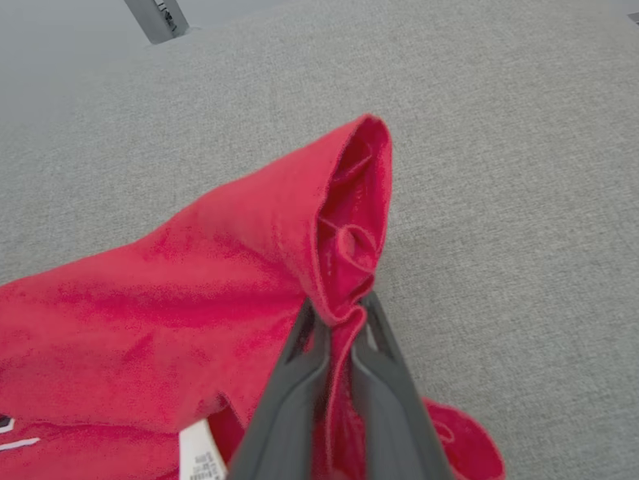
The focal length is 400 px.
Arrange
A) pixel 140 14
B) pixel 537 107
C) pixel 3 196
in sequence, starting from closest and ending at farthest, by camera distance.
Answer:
pixel 537 107, pixel 3 196, pixel 140 14

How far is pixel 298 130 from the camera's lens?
0.797 ft

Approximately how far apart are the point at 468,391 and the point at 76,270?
168 mm

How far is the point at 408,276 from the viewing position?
0.18 meters

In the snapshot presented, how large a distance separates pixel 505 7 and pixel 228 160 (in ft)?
0.73

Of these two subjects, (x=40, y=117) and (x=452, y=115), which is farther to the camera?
(x=40, y=117)

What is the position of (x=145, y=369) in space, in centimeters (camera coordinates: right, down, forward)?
(-6.5, 4.8, 15.3)

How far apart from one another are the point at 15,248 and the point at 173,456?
174 mm

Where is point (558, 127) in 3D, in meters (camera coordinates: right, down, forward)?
(0.125, -0.059, 0.204)

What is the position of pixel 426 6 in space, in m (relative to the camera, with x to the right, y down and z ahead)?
(0.080, -0.176, 0.295)

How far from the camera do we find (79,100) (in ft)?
1.07

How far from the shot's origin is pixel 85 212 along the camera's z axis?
0.24 metres

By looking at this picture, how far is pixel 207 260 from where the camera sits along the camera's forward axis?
0.15 metres

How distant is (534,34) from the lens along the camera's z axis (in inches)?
9.88

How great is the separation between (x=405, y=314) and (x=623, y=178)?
0.12 m

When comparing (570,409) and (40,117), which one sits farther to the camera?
(40,117)

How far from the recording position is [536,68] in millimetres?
232

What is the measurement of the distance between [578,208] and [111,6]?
669mm

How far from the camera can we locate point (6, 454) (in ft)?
0.54

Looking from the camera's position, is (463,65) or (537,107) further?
(463,65)

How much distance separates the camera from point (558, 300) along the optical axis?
160 mm

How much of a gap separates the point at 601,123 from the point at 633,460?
0.517 ft

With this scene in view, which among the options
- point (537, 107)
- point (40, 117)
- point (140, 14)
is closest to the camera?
point (537, 107)
